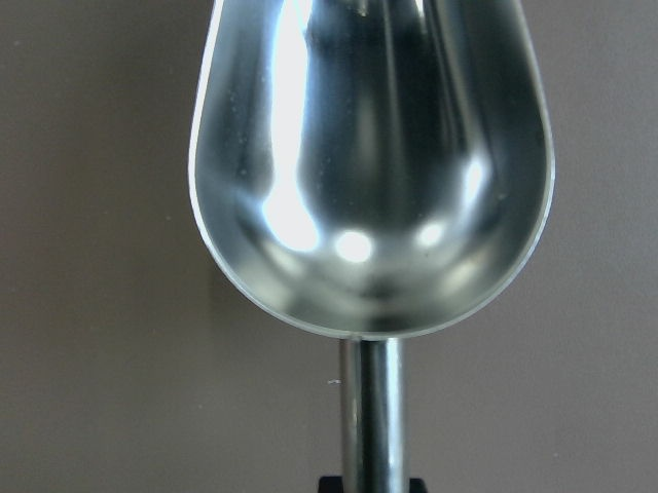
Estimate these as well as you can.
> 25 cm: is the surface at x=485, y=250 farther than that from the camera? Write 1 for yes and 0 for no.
0
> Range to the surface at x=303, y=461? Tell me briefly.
Its depth is about 19.9 cm.
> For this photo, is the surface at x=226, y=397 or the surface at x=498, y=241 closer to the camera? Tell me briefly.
the surface at x=498, y=241
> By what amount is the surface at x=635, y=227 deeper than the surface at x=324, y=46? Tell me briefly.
Approximately 7.0 cm.
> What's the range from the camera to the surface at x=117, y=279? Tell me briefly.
19.6 cm.
